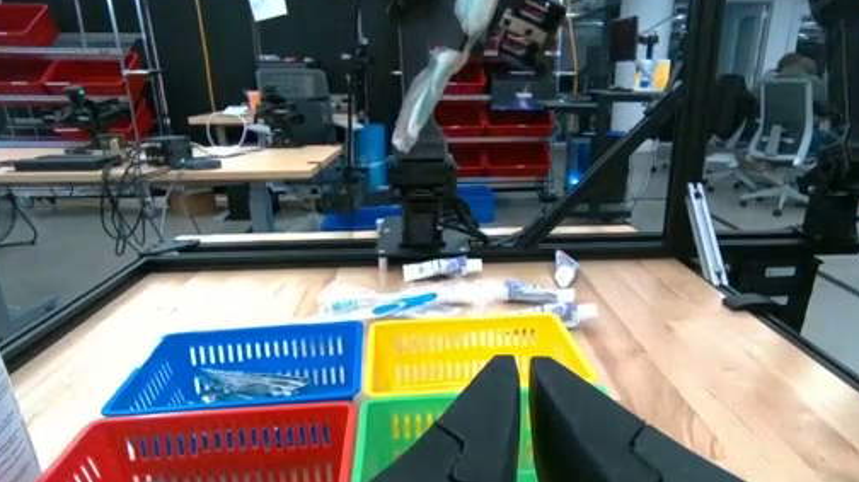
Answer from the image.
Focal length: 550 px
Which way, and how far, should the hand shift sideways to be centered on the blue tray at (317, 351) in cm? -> 13.3 cm left
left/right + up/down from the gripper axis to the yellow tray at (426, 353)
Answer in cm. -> 5.0 cm left; 14.3 cm down
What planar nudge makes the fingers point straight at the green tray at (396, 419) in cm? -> 5.8 cm left; 13.1 cm down
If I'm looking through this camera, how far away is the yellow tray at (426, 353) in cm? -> about 44.3 cm
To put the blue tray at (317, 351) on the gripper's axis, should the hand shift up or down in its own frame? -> down
